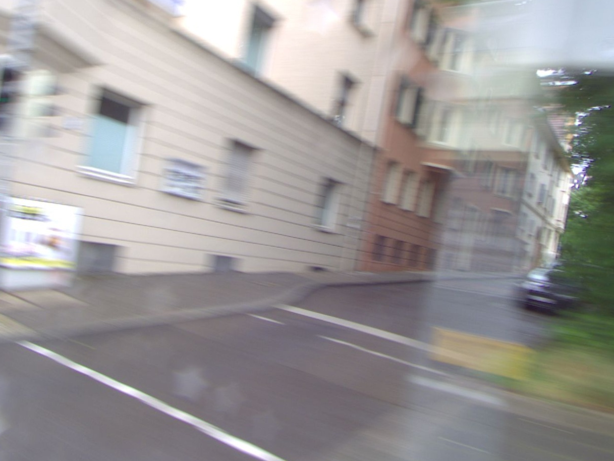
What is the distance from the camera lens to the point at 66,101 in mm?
8309

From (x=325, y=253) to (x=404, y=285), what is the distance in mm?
3800

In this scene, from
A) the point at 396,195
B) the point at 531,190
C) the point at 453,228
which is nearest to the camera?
the point at 396,195

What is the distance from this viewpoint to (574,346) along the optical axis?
840 centimetres

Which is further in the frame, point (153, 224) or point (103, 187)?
point (153, 224)

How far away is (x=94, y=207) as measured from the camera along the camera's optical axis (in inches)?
353

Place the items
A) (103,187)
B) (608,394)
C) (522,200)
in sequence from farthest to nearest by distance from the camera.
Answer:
(522,200), (103,187), (608,394)

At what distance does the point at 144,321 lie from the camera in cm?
703

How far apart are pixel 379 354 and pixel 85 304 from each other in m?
4.55

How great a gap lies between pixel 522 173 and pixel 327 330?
29552 mm

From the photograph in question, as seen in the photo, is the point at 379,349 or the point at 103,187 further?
the point at 103,187

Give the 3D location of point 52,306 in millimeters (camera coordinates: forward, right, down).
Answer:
(7033, -3750, 1077)

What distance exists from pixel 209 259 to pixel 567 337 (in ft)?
24.3

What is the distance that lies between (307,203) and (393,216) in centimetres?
645

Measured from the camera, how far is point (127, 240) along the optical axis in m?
9.67

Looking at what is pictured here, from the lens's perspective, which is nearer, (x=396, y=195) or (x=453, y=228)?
(x=396, y=195)

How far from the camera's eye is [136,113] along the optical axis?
9818 mm

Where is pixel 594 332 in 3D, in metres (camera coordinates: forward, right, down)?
(8.40, 4.64, 1.60)

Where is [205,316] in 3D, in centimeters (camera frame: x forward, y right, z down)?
(806, -168, 136)

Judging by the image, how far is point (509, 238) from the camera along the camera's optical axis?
3892 centimetres

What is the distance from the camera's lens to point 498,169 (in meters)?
3.03

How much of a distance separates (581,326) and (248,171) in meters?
7.94

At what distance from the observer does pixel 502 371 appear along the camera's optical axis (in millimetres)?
7074
